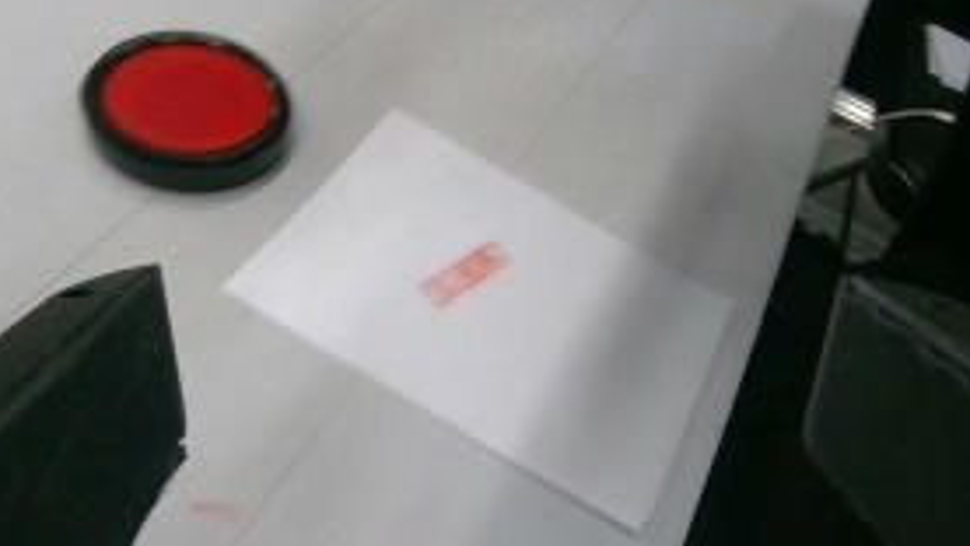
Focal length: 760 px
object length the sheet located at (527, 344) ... 14.6cm
